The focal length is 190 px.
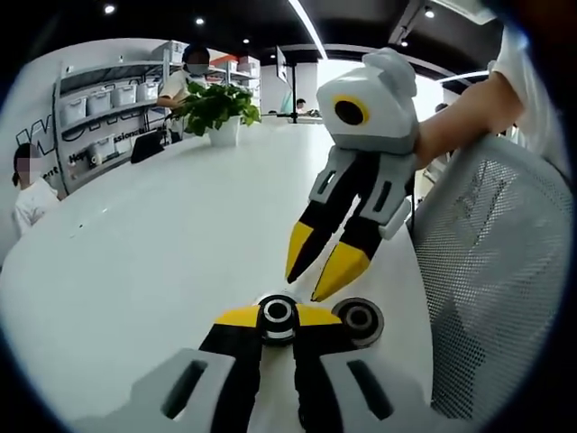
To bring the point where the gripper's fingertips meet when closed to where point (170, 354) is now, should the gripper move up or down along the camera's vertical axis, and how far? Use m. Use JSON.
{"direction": "down", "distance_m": 0.046}

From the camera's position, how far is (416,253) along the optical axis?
209mm

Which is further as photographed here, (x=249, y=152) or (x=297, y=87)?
(x=297, y=87)

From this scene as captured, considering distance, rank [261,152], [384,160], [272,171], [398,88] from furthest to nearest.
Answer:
1. [261,152]
2. [272,171]
3. [384,160]
4. [398,88]

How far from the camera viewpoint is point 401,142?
0.111 meters

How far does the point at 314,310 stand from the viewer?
100mm

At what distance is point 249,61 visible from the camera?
3464mm

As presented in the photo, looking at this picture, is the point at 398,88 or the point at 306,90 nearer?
the point at 398,88

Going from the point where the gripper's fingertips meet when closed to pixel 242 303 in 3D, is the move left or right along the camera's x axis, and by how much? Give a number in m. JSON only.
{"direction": "left", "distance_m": 0.039}

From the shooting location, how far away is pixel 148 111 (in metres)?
1.935

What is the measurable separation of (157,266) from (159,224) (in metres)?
0.098

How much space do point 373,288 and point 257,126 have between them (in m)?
1.545

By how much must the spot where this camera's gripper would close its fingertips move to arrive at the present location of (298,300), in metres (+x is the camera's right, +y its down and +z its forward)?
(0.007, 0.001, 0.014)

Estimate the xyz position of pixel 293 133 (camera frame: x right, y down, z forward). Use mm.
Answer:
(47, -483, 1003)

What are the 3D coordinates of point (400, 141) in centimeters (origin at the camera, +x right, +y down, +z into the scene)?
(8.3, -5.6, 11.0)

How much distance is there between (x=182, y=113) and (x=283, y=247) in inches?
29.26

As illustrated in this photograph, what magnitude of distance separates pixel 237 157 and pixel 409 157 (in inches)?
20.35

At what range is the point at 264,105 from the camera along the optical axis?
4919 mm

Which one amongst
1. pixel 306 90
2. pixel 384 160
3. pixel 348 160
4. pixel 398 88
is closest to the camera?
pixel 398 88

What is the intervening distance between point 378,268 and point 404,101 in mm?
160

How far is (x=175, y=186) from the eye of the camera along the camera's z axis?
1.235ft

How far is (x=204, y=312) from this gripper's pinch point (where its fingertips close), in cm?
7.8

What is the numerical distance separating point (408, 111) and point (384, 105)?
2.6 centimetres

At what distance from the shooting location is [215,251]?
0.669 ft

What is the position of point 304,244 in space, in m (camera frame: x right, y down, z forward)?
(0.015, 0.020, 0.148)

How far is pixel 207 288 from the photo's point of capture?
0.526ft
